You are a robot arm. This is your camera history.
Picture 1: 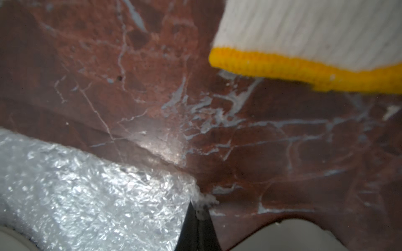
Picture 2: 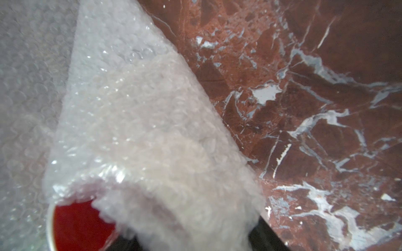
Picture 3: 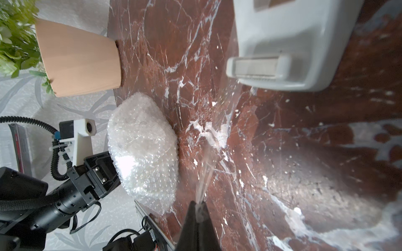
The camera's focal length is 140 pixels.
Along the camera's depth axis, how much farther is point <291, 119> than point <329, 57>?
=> roughly 34 mm
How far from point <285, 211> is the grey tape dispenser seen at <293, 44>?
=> roughly 120 mm
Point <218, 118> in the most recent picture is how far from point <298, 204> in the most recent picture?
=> roughly 101 mm
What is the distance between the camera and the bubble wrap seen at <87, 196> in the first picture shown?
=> roughly 113 mm
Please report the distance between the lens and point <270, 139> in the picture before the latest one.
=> roughly 122 mm
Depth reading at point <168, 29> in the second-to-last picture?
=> roughly 127 mm
